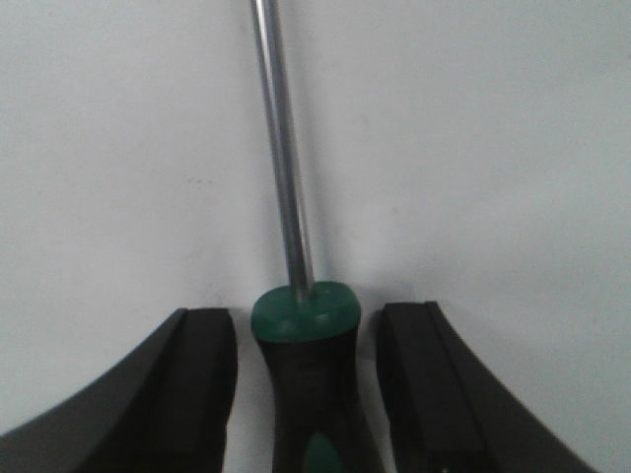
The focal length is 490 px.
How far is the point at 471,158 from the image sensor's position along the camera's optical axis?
12.6 cm

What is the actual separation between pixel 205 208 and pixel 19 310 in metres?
0.062

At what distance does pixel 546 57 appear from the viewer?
121 millimetres

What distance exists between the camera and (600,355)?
0.443ft

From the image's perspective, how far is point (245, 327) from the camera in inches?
5.27

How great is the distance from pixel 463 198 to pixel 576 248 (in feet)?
0.108

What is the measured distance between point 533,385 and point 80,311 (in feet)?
0.424

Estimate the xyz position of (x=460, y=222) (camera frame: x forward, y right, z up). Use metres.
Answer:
(0.129, 0.041, -0.002)

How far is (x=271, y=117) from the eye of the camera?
0.377 ft

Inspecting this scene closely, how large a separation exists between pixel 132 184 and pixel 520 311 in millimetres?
110

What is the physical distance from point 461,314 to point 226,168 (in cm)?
7.5

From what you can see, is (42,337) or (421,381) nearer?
(421,381)

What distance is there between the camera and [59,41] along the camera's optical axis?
12.4 cm

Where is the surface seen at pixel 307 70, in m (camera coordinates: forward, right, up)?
(0.123, 0.000, 0.036)

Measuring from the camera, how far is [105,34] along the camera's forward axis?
123 millimetres

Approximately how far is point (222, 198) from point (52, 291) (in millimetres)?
55

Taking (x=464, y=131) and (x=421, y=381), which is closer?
(x=421, y=381)

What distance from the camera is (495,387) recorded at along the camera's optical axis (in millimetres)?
83

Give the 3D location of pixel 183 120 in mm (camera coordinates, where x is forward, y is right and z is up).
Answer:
(126, -32, 24)

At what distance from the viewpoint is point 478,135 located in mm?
125
